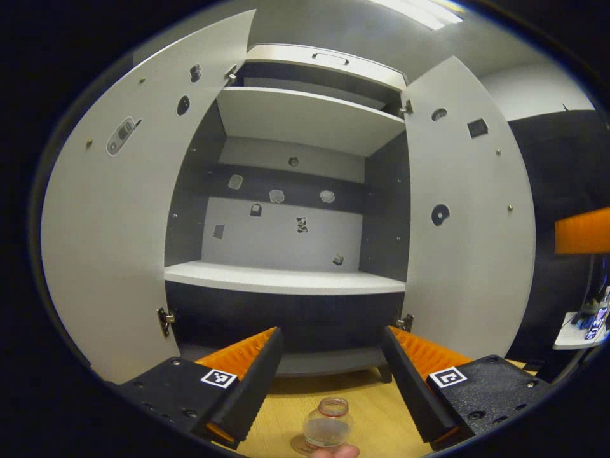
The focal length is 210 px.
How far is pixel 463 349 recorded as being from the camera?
0.188 meters

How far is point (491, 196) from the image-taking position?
0.198 metres

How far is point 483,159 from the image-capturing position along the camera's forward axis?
0.206 m

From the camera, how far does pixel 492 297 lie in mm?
175

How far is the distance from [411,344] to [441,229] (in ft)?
0.899

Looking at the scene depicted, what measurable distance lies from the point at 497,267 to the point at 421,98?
1.507 feet

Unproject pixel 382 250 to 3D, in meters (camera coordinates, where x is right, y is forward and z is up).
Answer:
(0.202, 0.498, -0.065)

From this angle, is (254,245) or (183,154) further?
(254,245)

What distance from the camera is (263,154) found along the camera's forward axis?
1.942 ft

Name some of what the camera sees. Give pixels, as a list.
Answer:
- wooden floor [366,397]
- cabinet [284,280]
- clear bottle [326,432]

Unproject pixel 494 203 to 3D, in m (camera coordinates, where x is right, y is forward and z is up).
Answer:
(0.266, 0.192, 0.043)

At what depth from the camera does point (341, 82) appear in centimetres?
44.0

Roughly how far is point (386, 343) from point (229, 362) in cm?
11.5

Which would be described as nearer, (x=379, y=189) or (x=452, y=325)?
(x=452, y=325)

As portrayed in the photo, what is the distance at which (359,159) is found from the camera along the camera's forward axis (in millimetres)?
643

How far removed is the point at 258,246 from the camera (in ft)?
1.883

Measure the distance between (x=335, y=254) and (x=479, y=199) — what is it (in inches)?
17.80

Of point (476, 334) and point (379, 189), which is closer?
point (476, 334)
